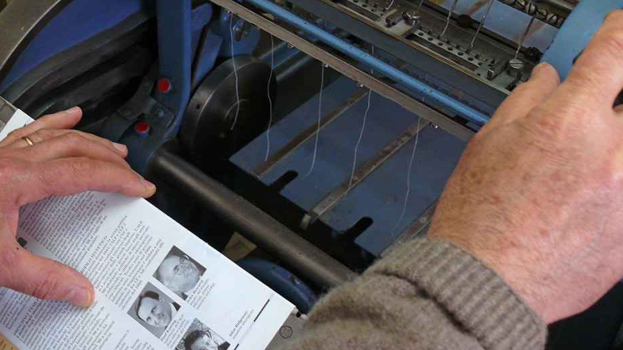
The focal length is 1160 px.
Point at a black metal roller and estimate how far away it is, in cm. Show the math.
Position in the image: (227, 112)
Edge pixels: (191, 161), (262, 62)
Apparent span = √((262 - 191)² + (161 - 62)²) = 122 px
Physical span ≈ 11.6 cm
Depth = focal length · physical span / apparent span = 1160 · 11.6 / 122 = 110.3 cm
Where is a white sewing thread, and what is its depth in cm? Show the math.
Position in the image: (270, 95)
Edge pixels: (266, 159), (271, 36)
Apparent span = √((271 - 266)² + (159 - 36)²) = 123 px
Physical span ≈ 12.6 cm
Depth = focal length · physical span / apparent span = 1160 · 12.6 / 123 = 118.8 cm
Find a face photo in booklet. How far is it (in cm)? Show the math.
Position in the image: (179, 272)
Edge pixels: (165, 257), (194, 288)
Apparent span = √((194 - 165)² + (288 - 257)²) = 42 px
Physical span ≈ 2.9 cm
Depth = focal length · physical span / apparent span = 1160 · 2.9 / 42 = 80.1 cm
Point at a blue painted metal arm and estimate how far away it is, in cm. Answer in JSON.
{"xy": [323, 35], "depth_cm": 88.4}
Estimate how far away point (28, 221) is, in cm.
83.1
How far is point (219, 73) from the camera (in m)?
1.082
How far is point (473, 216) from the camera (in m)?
0.655
